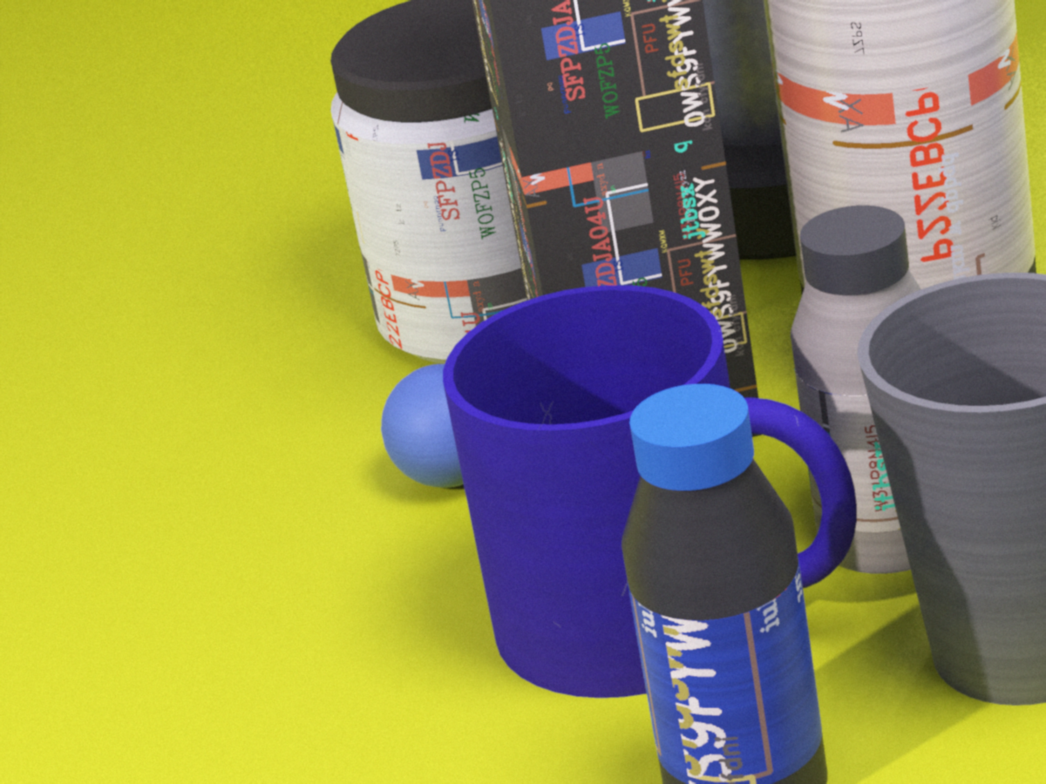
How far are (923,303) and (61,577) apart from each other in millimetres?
305

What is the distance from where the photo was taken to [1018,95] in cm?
91.4

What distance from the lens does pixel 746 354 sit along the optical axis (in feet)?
3.089

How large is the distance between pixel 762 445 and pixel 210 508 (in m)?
0.182

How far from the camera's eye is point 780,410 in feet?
2.680

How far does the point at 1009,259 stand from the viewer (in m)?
0.928

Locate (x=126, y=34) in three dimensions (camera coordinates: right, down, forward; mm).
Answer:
(-179, -162, 1341)

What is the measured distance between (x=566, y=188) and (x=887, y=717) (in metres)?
0.195

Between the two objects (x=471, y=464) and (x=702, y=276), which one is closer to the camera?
(x=471, y=464)

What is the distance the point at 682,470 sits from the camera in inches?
29.06

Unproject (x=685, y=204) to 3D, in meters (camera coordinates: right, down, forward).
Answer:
(0.050, -0.058, 0.912)

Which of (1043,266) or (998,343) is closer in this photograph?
(998,343)

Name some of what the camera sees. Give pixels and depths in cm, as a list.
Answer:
- mug [588,470]: 80.9 cm

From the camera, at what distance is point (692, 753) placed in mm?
777

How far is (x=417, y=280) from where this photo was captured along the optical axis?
39.72 inches

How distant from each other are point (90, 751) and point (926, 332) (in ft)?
0.892

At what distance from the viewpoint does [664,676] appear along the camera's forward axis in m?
0.769

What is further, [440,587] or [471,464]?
[440,587]
